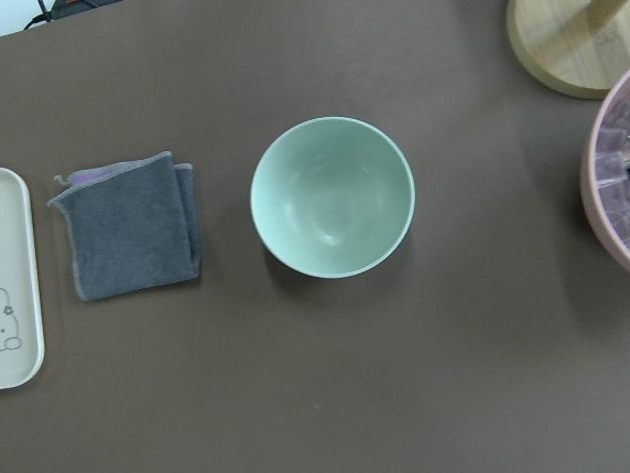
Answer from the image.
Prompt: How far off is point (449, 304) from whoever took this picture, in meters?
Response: Somewhere near 0.451 m.

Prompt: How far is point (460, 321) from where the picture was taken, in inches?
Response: It's about 17.6 in away.

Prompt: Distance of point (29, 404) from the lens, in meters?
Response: The camera is 0.492 m from point (29, 404).

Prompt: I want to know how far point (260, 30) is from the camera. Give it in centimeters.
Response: The depth is 50.6 cm.

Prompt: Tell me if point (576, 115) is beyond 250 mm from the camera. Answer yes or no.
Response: yes

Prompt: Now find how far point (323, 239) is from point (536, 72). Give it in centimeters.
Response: Around 24.1 cm.

